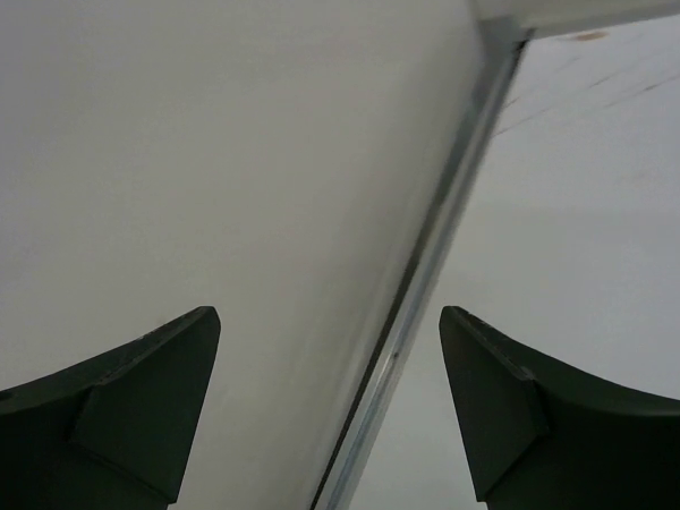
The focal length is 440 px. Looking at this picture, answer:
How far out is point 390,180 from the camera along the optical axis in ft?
1.351

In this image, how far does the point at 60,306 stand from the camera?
0.204 meters

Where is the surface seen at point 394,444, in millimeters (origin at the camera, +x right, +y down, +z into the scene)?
(40, 135, 312)

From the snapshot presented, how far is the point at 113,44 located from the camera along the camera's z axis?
20.9 centimetres

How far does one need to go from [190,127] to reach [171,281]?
0.086m

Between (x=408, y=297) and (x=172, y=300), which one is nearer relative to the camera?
(x=172, y=300)

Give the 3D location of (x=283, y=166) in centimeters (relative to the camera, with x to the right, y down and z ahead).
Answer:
(-3.8, -6.1, 30.5)

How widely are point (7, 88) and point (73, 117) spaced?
0.025m

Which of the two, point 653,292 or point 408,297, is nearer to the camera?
point 653,292

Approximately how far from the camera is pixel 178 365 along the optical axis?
0.115 m

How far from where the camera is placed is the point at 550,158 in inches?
14.76

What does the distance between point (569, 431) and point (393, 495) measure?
0.876ft

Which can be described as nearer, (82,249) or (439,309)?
(82,249)

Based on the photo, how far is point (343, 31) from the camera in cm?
33.6

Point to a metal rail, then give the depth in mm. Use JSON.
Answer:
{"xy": [440, 239], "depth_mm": 401}

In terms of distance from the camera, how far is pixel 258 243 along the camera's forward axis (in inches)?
11.65

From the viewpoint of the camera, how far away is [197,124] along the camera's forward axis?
24.8 cm

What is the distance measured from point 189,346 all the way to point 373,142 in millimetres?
297
